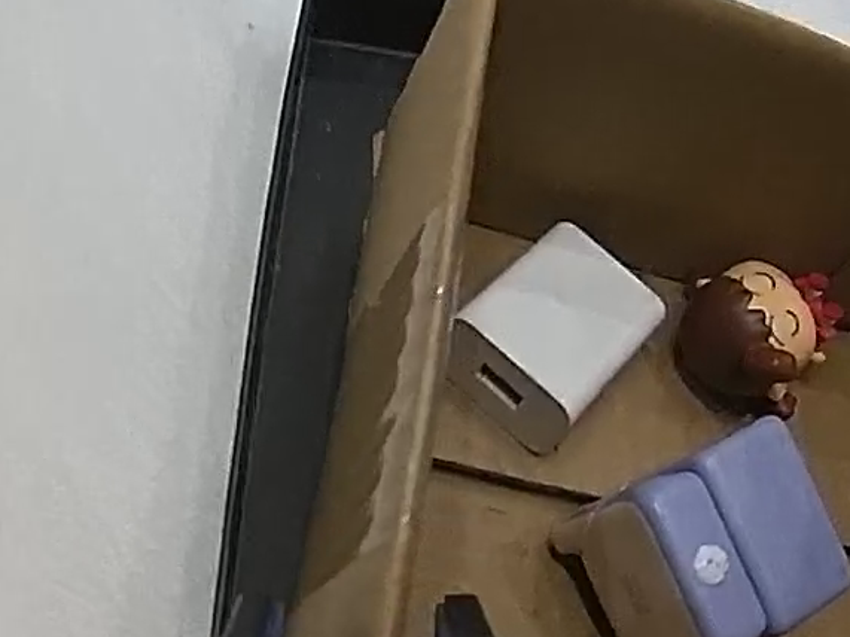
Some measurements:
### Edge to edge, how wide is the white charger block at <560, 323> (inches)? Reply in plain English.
Maybe 1.4 in.

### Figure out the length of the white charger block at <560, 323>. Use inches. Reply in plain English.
close to 1.9 in

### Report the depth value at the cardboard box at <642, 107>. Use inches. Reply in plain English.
I'd say 9.6 in.

